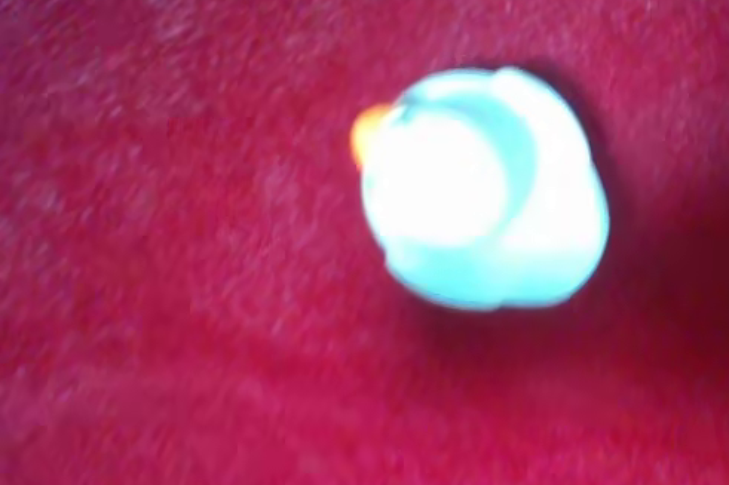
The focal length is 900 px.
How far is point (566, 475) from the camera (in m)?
0.217
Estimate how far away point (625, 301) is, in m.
0.203
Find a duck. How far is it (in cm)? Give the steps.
Pixel: (483, 196)
Opposite edges: (458, 69), (504, 306)
Span in pixels = sqrt((504 - 458)^2 + (306 - 69)^2) = 241 px
Actual span: about 4.8 cm
Distance = focal length * actual span / span in pixels = 900 * 4.8 / 241 = 17.9 cm
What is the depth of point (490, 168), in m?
0.164
